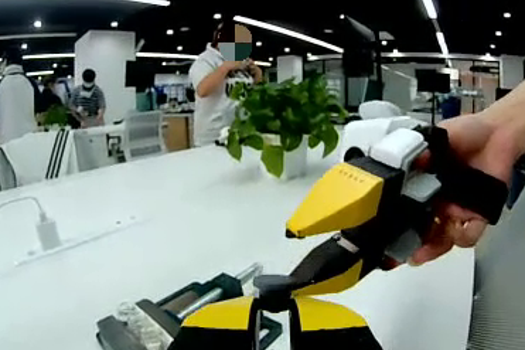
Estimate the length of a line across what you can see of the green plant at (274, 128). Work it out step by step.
True size: about 28.6 cm
Opposite edges: (229, 133), (333, 122)
Apparent size = sqrt((333 - 229)^2 + (133 - 122)^2) = 105 px
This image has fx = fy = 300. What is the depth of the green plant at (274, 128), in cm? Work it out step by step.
Depth = focal length * true size / apparent size = 300 * 28.6 / 105 = 81.7 cm
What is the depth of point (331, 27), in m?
5.332
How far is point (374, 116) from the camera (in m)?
0.253
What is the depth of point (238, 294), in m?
0.293
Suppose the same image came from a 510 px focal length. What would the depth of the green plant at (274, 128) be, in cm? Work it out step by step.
Depth = focal length * true size / apparent size = 510 * 28.6 / 105 = 138.9 cm
